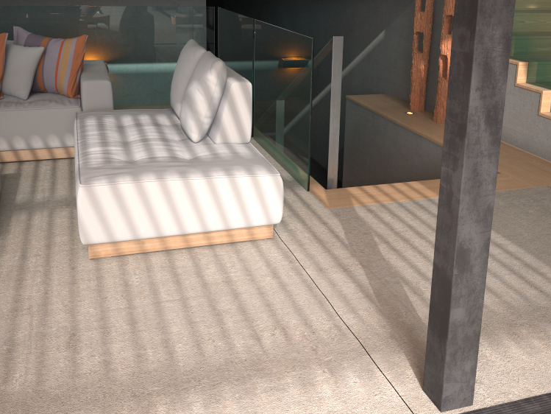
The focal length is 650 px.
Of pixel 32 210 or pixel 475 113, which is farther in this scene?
pixel 32 210

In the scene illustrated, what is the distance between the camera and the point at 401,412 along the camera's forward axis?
2206mm

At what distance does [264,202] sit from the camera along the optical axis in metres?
3.33

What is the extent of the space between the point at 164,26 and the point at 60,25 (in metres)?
0.95

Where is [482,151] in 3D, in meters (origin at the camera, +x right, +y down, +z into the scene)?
(0.61, -0.16, 1.90)

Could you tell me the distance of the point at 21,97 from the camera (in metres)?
4.78

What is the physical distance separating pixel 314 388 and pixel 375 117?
14.9 feet

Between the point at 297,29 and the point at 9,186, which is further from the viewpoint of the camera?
the point at 297,29

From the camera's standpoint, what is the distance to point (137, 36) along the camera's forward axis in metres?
6.17

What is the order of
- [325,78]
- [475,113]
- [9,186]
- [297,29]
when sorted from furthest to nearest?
[297,29] → [325,78] → [9,186] → [475,113]

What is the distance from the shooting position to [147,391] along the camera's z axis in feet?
7.57

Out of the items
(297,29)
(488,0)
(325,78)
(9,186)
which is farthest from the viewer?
(297,29)

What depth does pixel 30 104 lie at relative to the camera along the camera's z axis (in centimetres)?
457

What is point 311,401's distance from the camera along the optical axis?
7.41 ft

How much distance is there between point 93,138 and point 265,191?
1.15 meters

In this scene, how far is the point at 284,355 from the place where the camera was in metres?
2.50

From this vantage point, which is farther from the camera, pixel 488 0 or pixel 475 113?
pixel 475 113

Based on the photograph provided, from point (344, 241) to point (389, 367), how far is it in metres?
1.10

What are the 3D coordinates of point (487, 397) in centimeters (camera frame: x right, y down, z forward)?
(72, 64, 228)

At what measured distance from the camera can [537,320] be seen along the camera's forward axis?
2.74m

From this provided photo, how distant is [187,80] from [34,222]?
126 cm

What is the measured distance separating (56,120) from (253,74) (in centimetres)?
157

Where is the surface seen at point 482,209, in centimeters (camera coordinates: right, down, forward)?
(63, 1, 198)
